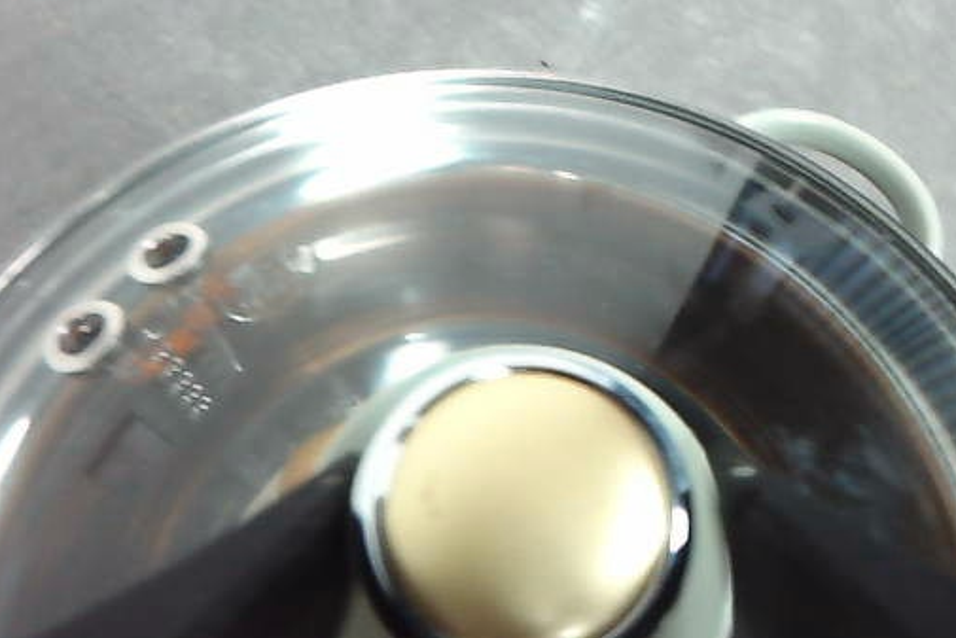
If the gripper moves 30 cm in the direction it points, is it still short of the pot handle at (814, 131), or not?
no
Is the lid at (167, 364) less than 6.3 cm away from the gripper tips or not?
no
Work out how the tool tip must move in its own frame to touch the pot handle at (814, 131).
7.8 cm to the right, 3.2 cm up, 13.2 cm forward
